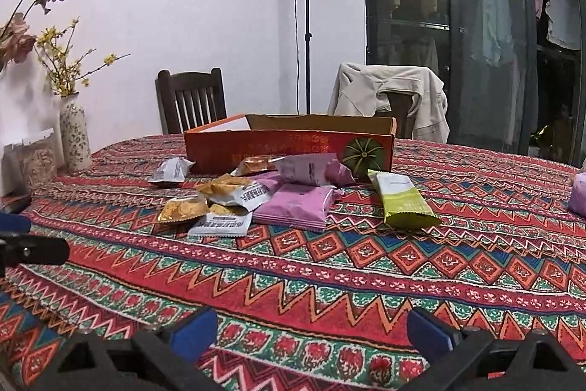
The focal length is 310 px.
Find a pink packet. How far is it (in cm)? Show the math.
Location: (296, 205)
Endpoints: (265, 203), (330, 208)
Size in the image = sqrt((330 - 265)^2 + (208 - 203)^2) = 65 px
True size: about 6.5 cm
Distance = focal length * true size / size in the image = 310 * 6.5 / 65 = 31.0 cm
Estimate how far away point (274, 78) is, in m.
1.862
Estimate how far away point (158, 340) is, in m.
0.079
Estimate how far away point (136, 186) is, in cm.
43.7
